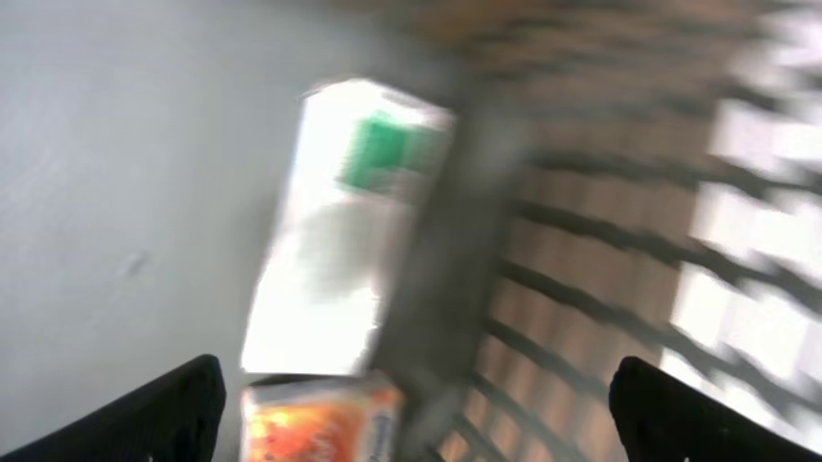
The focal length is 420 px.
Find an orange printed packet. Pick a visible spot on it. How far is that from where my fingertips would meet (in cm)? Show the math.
Where the fingertips would meet: pixel (410, 379), depth ≈ 9.5 cm
Orange printed packet: pixel (321, 417), depth ≈ 18.9 cm
Forward = object depth - fingertip depth = 18.9 - 9.5 = 9.4 cm
Right of the fingertips ≈ -4.1 cm
Down from the fingertips ≈ 5.1 cm
Straight-line distance = √(forward² + right² + down²) = √(9.4² + (-4.1)² + 5.1²) = 11.5 cm
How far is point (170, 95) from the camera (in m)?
0.154
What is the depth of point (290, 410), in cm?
18.3
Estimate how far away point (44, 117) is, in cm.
14.0
